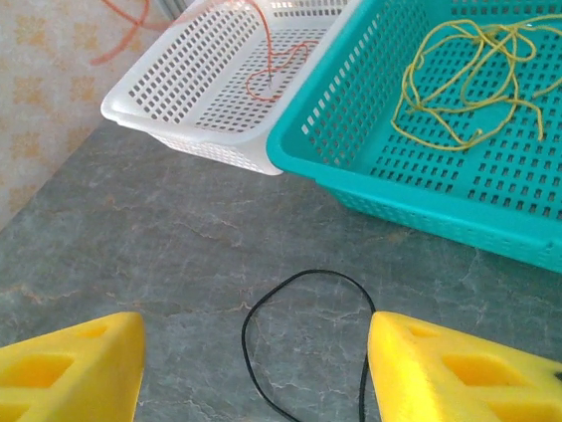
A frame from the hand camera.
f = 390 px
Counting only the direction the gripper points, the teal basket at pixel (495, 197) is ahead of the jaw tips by 8.6 in.
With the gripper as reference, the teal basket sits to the right.
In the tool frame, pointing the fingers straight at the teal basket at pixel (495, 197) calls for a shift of 8.0 in right and 3.2 in down.
